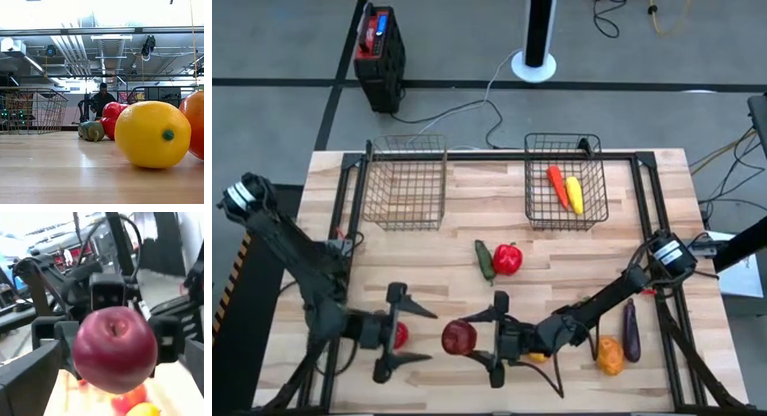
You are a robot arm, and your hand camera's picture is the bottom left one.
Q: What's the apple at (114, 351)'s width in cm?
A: 7 centimeters
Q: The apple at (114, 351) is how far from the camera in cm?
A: 13 centimeters
